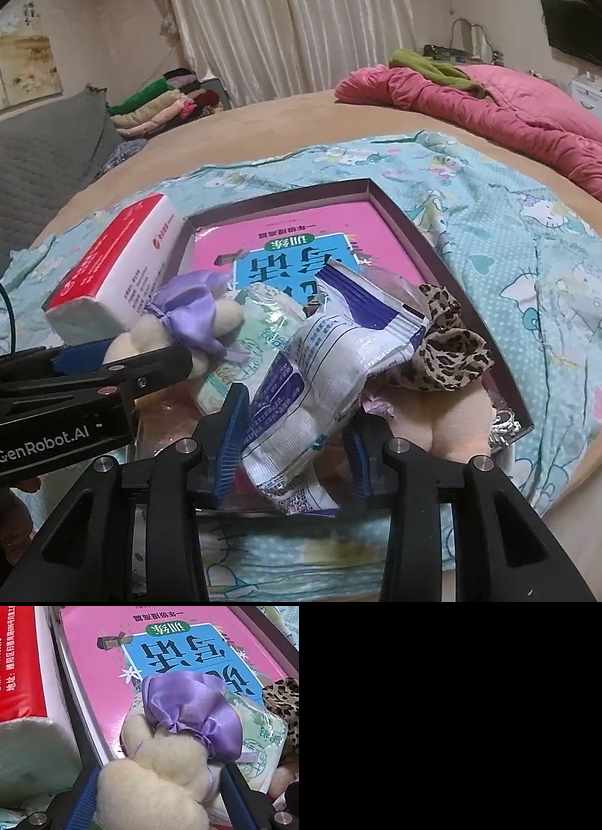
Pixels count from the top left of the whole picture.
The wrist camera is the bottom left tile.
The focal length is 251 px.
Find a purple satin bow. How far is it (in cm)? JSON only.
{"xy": [196, 713], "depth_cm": 11.8}
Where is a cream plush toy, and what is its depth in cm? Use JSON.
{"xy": [159, 795], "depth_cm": 9.8}
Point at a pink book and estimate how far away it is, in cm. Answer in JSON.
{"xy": [164, 648], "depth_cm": 23.9}
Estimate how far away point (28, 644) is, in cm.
11.2
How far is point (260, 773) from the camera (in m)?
0.13
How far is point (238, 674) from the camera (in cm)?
24.1
